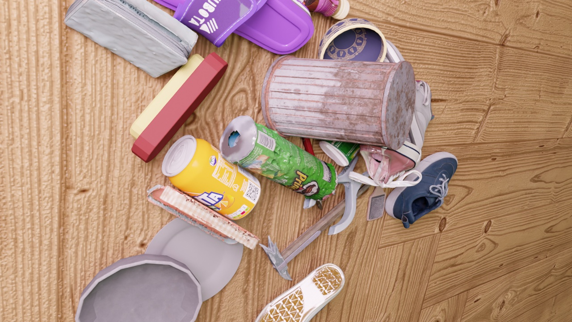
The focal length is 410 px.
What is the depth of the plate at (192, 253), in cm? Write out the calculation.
Opposite edges: (164, 225), (230, 279)
Physical size parallel to the image plane ≈ 14.2 cm
Size in the image = √((230 - 164)² + (279 - 225)²) = 85 px
Distance from the camera = focal length × physical size / size in the image = 410 × 14.2 / 85 = 68.5 cm
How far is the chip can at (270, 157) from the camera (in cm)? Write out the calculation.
Opposite edges: (223, 131), (335, 188)
Physical size parallel to the image plane ≈ 20.0 cm
Size in the image = √((335 - 223)² + (188 - 131)²) = 126 px
Distance from the camera = focal length × physical size / size in the image = 410 × 20.0 / 126 = 65.1 cm
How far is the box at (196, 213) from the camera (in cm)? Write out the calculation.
Opposite edges: (151, 188), (255, 247)
Physical size parallel to the image plane ≈ 18.2 cm
Size in the image = √((255 - 151)² + (247 - 188)²) = 120 px
Distance from the camera = focal length × physical size / size in the image = 410 × 18.2 / 120 = 62.2 cm
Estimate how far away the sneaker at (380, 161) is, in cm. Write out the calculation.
Opposite edges: (348, 175), (421, 173)
Physical size parallel to the image plane ≈ 13.3 cm
Size in the image = √((421 - 348)² + (175 - 173)²) = 73 px
Distance from the camera = focal length × physical size / size in the image = 410 × 13.3 / 73 = 74.7 cm
